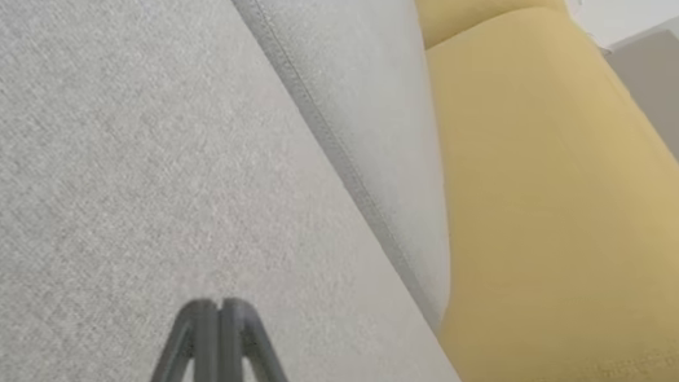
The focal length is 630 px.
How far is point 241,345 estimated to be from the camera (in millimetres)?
90

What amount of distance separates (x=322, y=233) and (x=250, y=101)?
8.5cm

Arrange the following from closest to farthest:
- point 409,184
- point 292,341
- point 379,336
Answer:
1. point 292,341
2. point 379,336
3. point 409,184

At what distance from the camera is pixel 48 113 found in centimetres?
19.2

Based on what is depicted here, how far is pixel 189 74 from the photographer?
0.292 m

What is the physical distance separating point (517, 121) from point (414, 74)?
265 millimetres

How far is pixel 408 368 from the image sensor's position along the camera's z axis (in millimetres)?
411

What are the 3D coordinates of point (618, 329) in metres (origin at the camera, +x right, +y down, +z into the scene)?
(0.318, 0.162, 0.784)

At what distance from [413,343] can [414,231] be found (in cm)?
31.9

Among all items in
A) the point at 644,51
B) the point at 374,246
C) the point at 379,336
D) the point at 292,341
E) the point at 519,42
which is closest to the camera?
the point at 292,341

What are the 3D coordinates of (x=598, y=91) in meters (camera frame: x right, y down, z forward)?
(0.455, -0.174, 1.263)

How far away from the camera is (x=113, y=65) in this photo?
0.769ft

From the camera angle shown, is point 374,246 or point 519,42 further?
point 519,42

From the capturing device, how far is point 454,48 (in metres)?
1.646

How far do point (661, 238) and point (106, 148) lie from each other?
0.827 m

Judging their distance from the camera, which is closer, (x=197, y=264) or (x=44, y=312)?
(x=44, y=312)

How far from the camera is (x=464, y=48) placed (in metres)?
1.616

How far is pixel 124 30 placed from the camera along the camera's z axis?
254 mm

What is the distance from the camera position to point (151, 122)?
24.4 cm

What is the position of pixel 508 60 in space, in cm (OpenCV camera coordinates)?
(34.9, -27.3, 146.9)

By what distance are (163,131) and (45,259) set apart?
0.302 ft

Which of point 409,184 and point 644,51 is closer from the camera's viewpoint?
point 409,184

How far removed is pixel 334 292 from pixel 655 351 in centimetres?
55.5
